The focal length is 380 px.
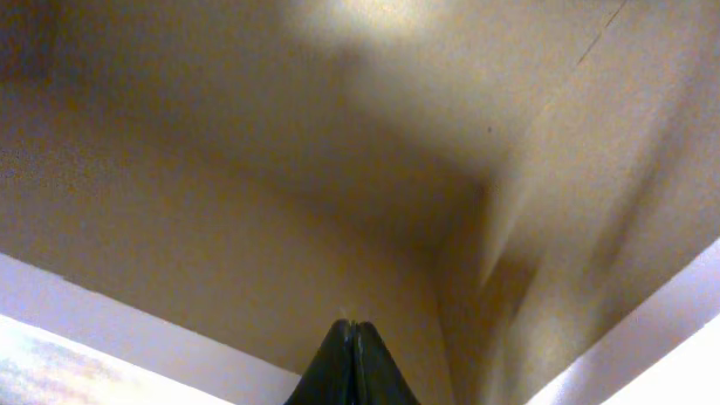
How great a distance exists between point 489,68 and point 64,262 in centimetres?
14.8

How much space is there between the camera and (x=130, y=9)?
0.460 ft

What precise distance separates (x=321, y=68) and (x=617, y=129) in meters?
0.10

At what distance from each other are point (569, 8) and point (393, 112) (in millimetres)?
71

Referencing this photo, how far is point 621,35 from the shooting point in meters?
0.12

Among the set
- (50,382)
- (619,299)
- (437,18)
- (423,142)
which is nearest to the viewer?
(619,299)

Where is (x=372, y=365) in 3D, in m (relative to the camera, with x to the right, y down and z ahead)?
(0.002, 0.029, 0.068)

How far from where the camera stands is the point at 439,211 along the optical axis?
17.0 cm

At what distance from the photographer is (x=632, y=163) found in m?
0.10

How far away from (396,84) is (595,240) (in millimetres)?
88

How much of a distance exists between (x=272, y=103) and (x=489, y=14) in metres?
0.09

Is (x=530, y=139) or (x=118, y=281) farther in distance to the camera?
(x=530, y=139)

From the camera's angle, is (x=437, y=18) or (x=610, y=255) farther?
(x=437, y=18)

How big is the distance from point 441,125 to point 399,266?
62 millimetres

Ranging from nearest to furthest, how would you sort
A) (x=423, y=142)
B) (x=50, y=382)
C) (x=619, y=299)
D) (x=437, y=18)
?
(x=619, y=299)
(x=437, y=18)
(x=423, y=142)
(x=50, y=382)

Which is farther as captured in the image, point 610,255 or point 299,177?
point 299,177

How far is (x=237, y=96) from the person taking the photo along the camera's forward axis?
0.500ft

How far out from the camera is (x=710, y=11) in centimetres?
9.6

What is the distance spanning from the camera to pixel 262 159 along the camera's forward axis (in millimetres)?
163

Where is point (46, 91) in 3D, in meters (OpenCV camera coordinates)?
(-0.121, -0.043, 0.143)

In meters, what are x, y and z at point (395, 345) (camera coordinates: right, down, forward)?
(0.012, 0.048, 0.127)

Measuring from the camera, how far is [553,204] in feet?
0.39

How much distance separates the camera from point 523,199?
0.14m
